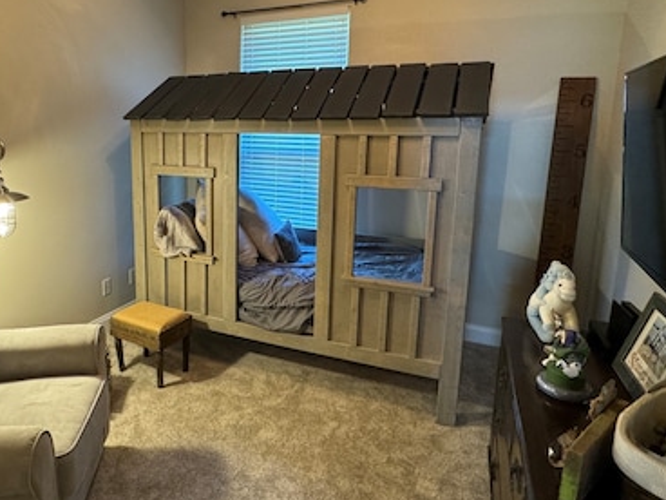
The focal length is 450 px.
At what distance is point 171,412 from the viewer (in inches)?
90.9

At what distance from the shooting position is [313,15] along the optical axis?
128 inches

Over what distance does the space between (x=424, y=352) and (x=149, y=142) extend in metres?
1.93

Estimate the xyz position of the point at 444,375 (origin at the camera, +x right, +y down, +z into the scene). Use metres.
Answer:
(0.50, 0.59, 2.44)

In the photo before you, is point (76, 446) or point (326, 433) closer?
point (76, 446)

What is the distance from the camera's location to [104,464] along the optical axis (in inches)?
75.9

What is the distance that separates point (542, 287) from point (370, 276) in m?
0.82

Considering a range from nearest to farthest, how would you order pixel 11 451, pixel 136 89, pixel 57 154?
pixel 11 451 < pixel 57 154 < pixel 136 89

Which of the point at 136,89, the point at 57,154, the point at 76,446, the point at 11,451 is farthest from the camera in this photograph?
the point at 136,89

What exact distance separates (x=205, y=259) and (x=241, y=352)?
2.38ft

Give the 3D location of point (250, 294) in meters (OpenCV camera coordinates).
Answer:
(-0.51, 0.25, 2.66)

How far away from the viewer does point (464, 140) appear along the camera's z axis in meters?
2.16

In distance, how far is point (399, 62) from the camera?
10.5 ft

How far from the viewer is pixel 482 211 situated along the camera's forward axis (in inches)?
128

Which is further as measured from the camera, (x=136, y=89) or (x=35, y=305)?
(x=136, y=89)

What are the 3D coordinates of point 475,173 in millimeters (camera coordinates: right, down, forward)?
(602, -358, 2177)

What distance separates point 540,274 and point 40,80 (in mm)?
3246

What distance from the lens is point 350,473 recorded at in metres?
2.10

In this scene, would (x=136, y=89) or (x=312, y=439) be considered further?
(x=136, y=89)

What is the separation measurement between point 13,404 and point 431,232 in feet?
6.32

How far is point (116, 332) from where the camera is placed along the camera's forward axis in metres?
2.50

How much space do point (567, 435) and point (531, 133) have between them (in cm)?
231

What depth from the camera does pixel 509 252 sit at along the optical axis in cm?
330
